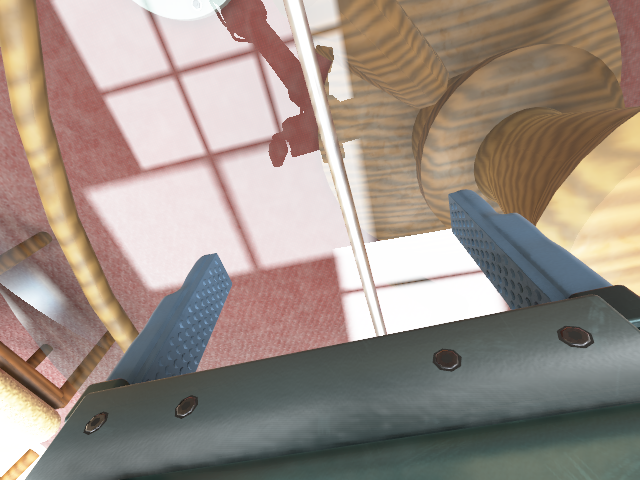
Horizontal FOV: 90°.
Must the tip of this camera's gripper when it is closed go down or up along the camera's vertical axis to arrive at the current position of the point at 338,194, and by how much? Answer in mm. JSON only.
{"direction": "up", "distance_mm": 36}

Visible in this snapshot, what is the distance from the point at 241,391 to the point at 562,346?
5.7cm

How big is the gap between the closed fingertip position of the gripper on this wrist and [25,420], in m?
1.197

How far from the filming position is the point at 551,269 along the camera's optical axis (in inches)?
3.27

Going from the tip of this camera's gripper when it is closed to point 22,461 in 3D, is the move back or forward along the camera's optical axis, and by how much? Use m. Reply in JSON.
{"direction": "forward", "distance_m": 0.735}

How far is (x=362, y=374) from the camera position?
0.190 feet

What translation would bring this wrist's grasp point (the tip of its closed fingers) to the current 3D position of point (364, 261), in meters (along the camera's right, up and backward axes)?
(0.033, -0.018, -0.123)

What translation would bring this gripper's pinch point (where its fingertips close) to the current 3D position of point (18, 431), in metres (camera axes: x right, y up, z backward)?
(-0.833, -0.525, -0.722)

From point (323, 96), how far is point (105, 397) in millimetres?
201

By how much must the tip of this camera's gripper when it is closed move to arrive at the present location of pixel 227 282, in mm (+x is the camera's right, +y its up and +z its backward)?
(-51, -20, -5)

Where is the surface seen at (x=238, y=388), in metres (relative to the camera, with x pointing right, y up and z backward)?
(-0.016, -0.029, -0.063)

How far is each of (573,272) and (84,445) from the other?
4.55 inches

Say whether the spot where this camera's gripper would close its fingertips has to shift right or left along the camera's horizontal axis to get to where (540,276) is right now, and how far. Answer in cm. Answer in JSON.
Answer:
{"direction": "right", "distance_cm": 5.2}

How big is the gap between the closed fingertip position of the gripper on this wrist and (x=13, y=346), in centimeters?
189.1

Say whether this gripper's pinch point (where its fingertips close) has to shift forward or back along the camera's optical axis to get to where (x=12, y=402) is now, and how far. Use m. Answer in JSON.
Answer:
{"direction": "forward", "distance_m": 0.705}

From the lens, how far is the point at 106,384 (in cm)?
8.9

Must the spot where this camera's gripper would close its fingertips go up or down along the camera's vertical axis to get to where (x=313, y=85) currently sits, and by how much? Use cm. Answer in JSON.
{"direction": "up", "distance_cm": 10.3}

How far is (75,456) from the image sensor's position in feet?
0.197

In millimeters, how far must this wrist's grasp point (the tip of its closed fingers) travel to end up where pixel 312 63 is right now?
126

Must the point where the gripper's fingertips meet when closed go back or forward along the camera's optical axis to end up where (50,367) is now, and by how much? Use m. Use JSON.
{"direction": "forward", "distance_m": 1.305}
